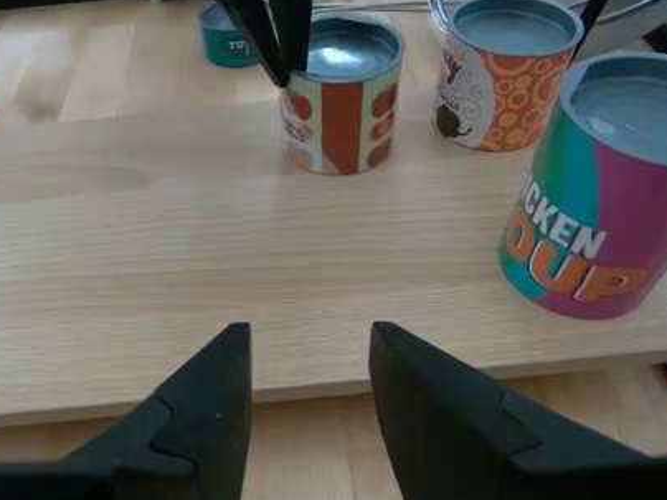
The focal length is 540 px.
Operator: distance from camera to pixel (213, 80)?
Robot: 17.3 in
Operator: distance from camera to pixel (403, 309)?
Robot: 9.5 in
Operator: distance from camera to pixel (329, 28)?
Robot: 11.3 in
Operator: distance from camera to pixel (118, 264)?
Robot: 9.9 in
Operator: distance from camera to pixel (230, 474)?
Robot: 2.9 in
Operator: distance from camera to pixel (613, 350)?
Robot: 9.1 in
